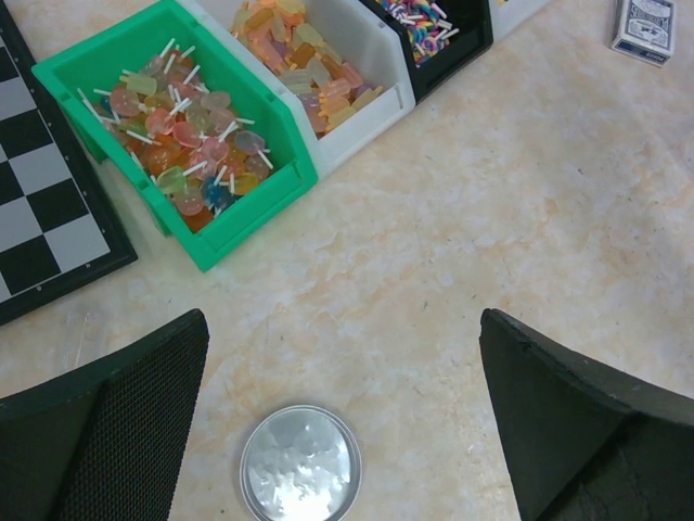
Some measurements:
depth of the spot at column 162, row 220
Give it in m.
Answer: 0.347
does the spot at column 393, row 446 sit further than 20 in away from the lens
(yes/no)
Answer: no
